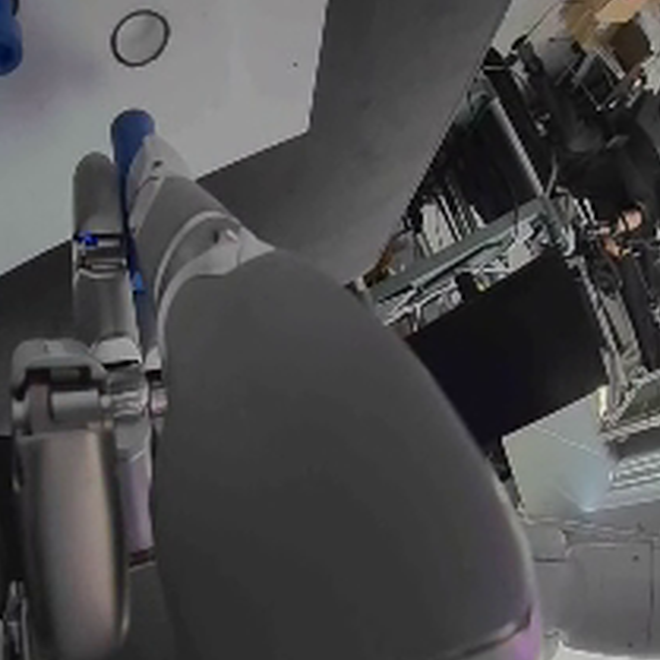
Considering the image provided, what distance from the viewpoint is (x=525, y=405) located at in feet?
4.221

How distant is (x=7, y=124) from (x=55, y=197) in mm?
56

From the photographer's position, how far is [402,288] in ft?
3.863

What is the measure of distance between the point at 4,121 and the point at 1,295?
0.144 m

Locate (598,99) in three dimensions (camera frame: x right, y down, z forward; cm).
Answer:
(191.5, -121.2, 254.4)

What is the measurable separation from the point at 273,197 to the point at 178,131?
129 mm

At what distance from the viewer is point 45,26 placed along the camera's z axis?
0.337 feet

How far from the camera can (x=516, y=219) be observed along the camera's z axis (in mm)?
1242

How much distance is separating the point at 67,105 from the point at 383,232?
1.419 feet

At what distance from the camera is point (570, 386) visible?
3.967 feet

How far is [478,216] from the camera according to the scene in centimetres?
150.7

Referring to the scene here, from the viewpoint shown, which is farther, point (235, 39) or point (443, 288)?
point (443, 288)

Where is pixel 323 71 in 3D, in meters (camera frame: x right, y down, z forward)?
(0.000, -0.112, 0.216)

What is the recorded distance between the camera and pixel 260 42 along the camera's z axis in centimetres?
17.1

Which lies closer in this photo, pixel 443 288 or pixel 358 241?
pixel 358 241

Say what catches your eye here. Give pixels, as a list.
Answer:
- small blue peg (137, 143)

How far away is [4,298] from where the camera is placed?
0.749 ft
